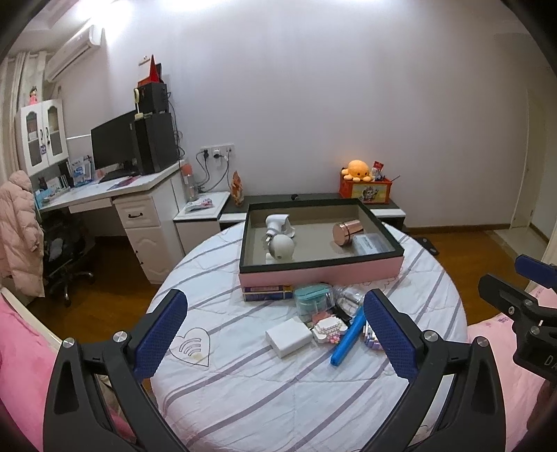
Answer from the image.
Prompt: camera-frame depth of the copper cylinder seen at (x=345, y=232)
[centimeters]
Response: 40.9 cm.

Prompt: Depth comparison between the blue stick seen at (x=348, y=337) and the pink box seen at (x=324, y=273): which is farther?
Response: The pink box.

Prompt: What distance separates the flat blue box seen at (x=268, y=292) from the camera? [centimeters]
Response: 32.2 cm.

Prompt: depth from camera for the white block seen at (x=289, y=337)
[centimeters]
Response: 24.5 cm.

